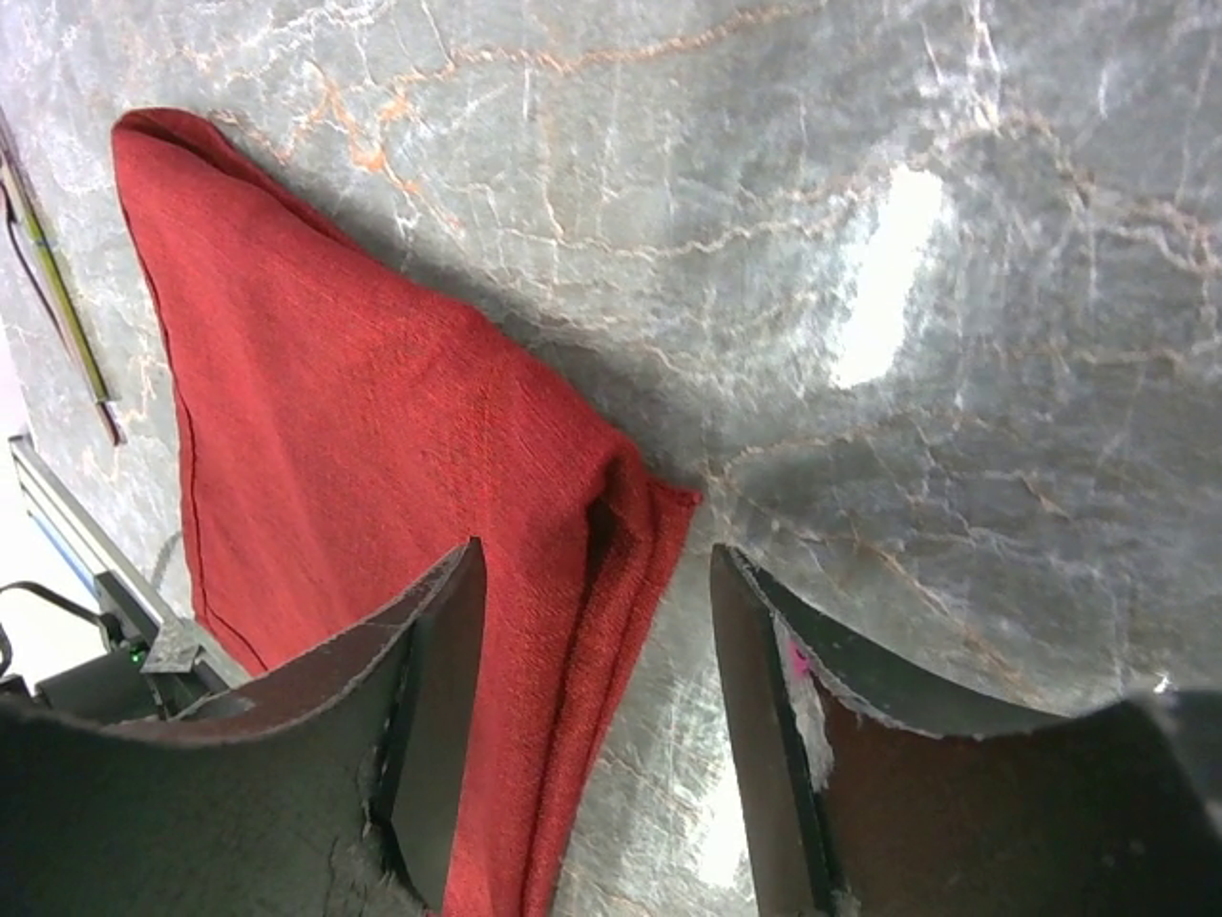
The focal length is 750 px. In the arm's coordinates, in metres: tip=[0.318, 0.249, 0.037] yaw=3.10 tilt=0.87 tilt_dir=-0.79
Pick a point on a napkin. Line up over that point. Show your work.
Napkin: at (325, 421)
Spot straight below the gripper: (652, 536)
Error right in the image ≈ -0.124 m
Error up in the image ≈ 0.005 m
Image right, in the arm's axes = (cos(yaw), sin(yaw)) = (cos(3.10), sin(3.10)) = (-0.999, 0.042)
Image up, in the arm's axes = (-sin(yaw), cos(yaw)) = (-0.042, -0.999)
Move = error right × image right + error up × image up = -0.124 × (-0.999, 0.042) + 0.005 × (-0.042, -0.999) = (0.124, -0.010) m
New position = tip + move = (0.318, 0.249) + (0.124, -0.010) = (0.442, 0.239) m
Length of the move = √(0.124² + (-0.010)²) = 0.124 m
Already lined up (within 0.02 m)? 0.124 ≥ 0.02, so no
